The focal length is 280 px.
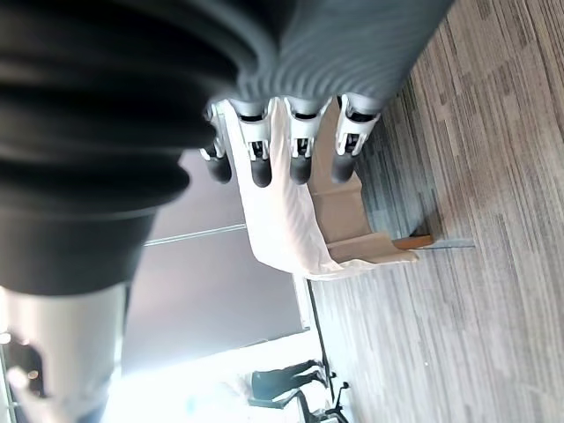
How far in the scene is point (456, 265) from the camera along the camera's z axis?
2.988ft

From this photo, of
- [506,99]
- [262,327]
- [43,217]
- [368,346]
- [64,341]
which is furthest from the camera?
[262,327]

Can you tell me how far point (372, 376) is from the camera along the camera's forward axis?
1.574m

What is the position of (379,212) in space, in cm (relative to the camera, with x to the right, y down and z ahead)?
(49.1, -5.3, 123.3)

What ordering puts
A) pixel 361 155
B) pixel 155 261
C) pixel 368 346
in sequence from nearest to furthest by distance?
pixel 361 155
pixel 368 346
pixel 155 261

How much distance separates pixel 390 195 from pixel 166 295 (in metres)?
1.737

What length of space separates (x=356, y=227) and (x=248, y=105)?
0.843 m

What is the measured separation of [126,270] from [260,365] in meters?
2.450

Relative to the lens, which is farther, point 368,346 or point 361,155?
point 368,346

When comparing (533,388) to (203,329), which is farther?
(203,329)

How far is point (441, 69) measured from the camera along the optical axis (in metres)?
0.839

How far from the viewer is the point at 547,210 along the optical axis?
647 millimetres

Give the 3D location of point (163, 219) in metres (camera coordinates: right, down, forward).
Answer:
(-0.789, -0.036, 2.085)

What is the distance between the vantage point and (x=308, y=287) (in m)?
2.274

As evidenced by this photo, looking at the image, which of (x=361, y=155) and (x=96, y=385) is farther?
(x=361, y=155)

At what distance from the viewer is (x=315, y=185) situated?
88.5 cm

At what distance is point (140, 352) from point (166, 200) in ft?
7.911

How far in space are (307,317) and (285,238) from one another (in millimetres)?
1603

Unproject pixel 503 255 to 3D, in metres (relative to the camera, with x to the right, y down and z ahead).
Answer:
(0.647, 0.084, 0.765)

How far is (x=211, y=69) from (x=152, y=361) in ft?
8.080

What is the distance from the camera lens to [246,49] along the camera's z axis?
2.92 inches

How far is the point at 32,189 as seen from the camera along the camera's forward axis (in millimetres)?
66

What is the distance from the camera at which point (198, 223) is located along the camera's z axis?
2134mm
